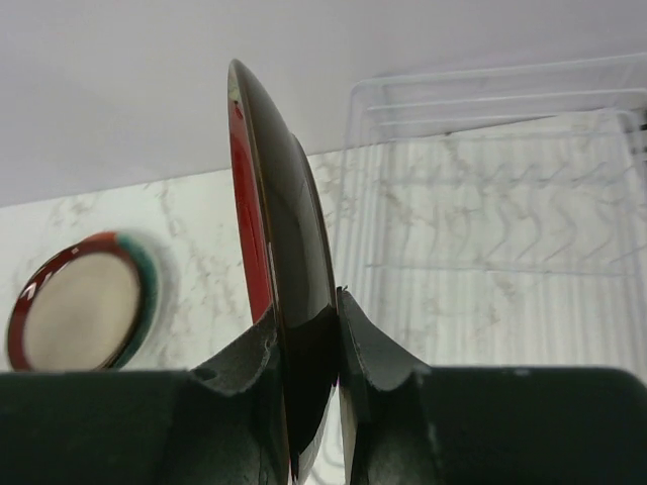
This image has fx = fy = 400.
<question>What is the distance between the camera and the surface at column 137, row 153? Roughly is fine.</question>
<answer>55 cm</answer>
<question>The plate at column 278, row 222 or the surface at column 500, row 456: which one is nearer the camera? (Use "skip" if it's out of view.)</question>
<answer>The surface at column 500, row 456</answer>
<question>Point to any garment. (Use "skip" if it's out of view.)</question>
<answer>skip</answer>
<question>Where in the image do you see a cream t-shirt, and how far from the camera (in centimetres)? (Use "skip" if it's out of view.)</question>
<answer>skip</answer>
